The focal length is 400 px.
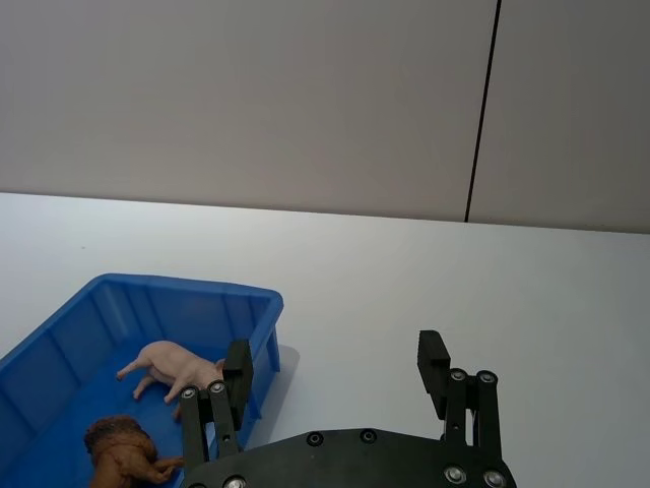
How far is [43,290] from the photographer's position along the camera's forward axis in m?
0.466

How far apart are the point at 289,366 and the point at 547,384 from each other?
0.708 feet

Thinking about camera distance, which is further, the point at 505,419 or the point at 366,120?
the point at 366,120

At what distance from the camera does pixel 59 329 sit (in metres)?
0.315

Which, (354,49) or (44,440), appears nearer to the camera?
(44,440)

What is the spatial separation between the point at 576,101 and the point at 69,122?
68.1 cm

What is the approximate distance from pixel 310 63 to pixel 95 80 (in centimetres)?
30.9

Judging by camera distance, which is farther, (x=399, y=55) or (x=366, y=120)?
(x=366, y=120)

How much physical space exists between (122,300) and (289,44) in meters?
0.342

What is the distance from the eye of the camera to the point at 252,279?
1.515ft

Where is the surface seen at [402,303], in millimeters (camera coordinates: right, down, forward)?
(82, 61, 413)

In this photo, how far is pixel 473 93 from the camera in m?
0.454

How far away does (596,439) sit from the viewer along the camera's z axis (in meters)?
0.285

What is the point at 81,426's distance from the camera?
30.9 cm

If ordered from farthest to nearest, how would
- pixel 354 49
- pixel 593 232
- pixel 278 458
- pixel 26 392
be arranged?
pixel 593 232 → pixel 354 49 → pixel 26 392 → pixel 278 458

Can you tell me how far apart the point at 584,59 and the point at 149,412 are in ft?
1.738

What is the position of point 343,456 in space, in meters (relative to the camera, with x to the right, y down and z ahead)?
(0.005, 0.056, 0.106)

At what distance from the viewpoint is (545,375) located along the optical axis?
0.332 m

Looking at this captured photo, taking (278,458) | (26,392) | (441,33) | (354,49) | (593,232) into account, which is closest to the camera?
(278,458)

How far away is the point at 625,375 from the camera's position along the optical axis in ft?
1.074

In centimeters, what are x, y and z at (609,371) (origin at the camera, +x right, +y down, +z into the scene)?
(23.9, 10.6, 33.1)

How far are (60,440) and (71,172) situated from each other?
19.38 inches

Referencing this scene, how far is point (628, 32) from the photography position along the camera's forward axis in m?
0.388
